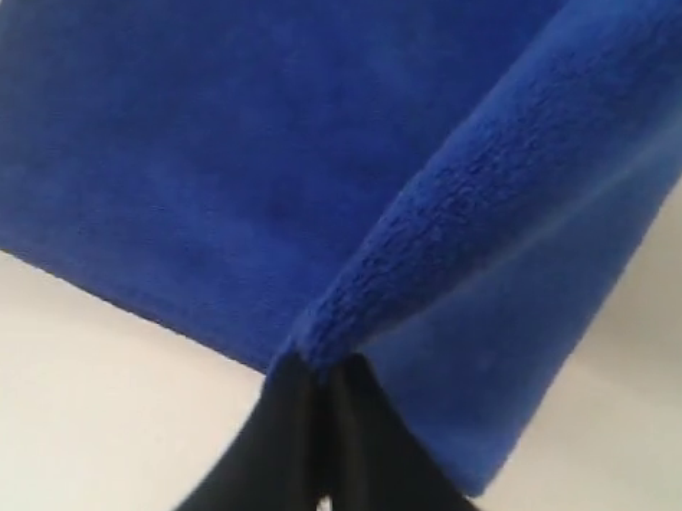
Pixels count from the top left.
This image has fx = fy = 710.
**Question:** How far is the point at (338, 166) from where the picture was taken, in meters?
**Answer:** I'd estimate 0.24 m.

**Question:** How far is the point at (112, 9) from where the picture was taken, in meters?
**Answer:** I'd estimate 0.26 m.

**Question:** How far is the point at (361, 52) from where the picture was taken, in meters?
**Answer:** I'd estimate 0.24 m.

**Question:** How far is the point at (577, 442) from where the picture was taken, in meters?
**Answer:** I'd estimate 0.22 m.

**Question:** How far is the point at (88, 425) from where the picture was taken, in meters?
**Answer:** I'd estimate 0.26 m.

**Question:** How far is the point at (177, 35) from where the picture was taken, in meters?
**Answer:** I'd estimate 0.25 m.

